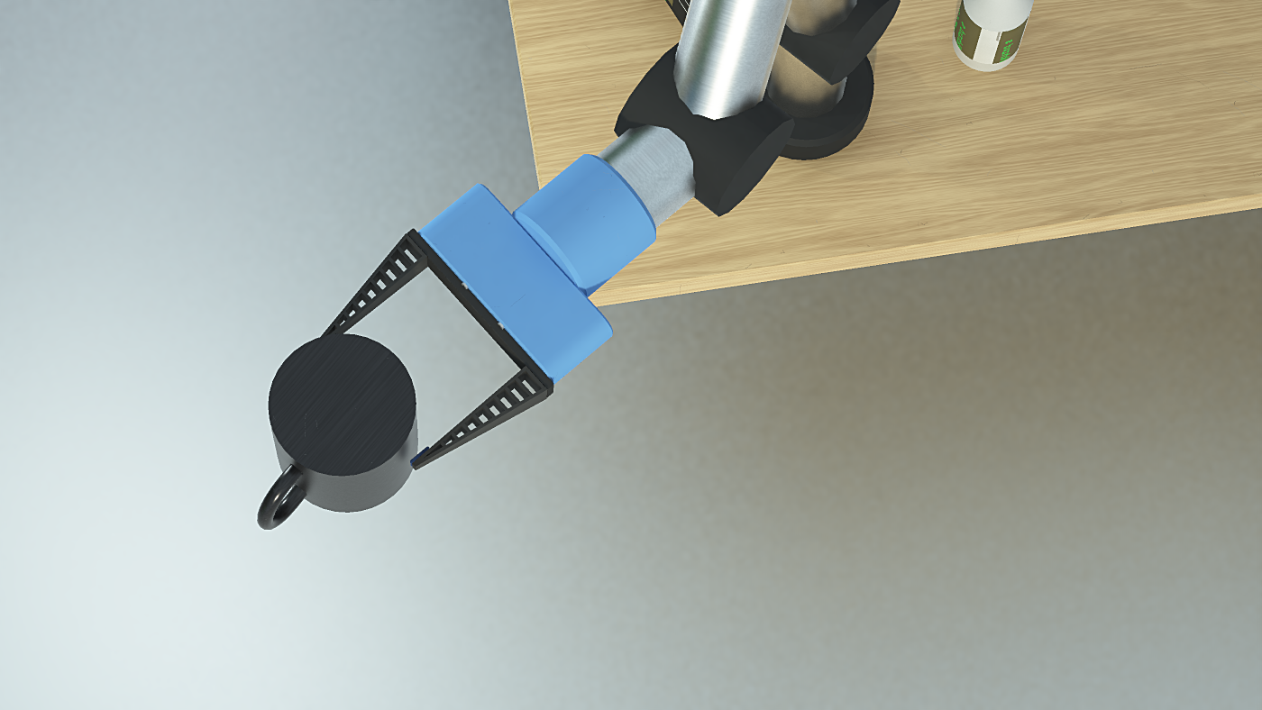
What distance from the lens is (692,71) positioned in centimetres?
207.9

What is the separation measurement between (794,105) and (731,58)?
0.401 metres

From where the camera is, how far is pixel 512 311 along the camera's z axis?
207.5cm

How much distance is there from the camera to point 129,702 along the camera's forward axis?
3.089 meters

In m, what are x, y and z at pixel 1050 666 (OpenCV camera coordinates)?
(0.389, 0.289, 3.113)

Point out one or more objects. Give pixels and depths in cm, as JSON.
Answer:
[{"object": "mug", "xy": [340, 427], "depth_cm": 201.5}]

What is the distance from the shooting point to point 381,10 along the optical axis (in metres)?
3.304

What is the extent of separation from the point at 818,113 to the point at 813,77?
0.071 m

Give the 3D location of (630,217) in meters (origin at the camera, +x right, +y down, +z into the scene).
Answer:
(0.000, -0.085, 2.080)

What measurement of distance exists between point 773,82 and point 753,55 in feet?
1.272

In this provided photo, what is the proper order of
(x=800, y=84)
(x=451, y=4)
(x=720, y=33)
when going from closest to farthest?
(x=720, y=33) → (x=800, y=84) → (x=451, y=4)

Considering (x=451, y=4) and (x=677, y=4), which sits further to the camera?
(x=451, y=4)

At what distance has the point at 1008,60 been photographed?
8.275ft

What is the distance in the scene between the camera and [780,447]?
3.174 metres

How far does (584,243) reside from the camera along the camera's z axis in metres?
2.070

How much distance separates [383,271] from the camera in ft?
6.834

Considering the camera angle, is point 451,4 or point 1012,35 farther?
point 451,4

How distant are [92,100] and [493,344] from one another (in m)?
0.465
